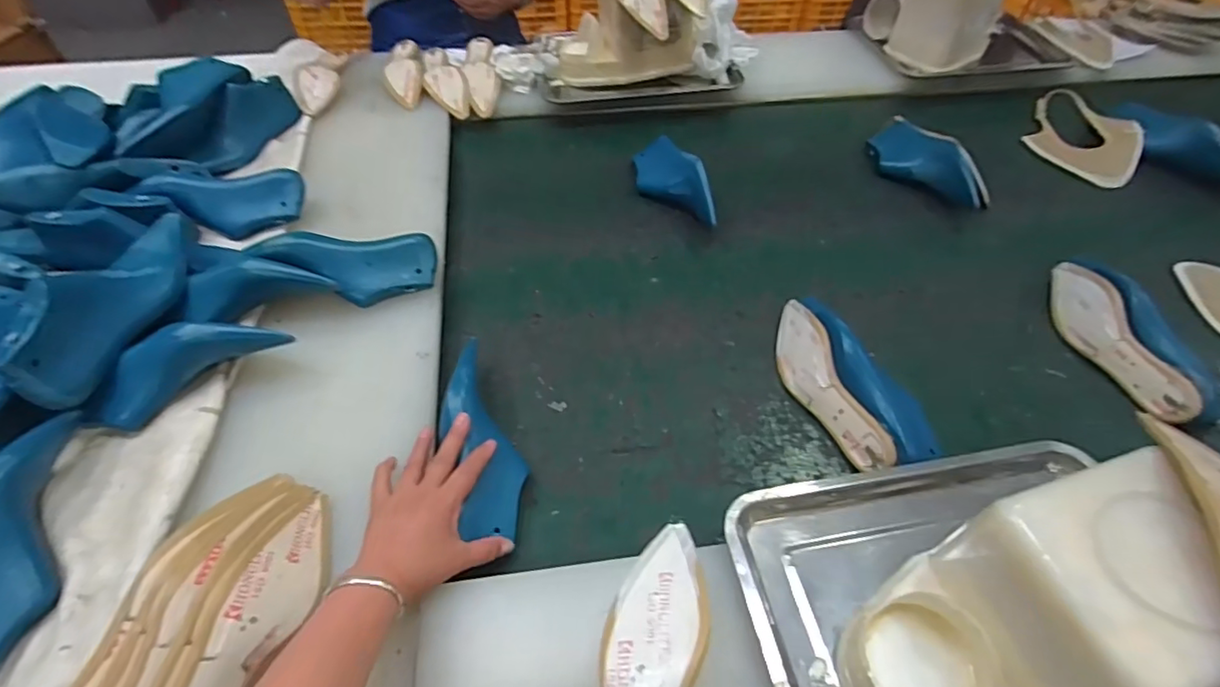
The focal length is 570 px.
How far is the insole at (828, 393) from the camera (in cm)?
68.3
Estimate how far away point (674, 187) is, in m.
0.870
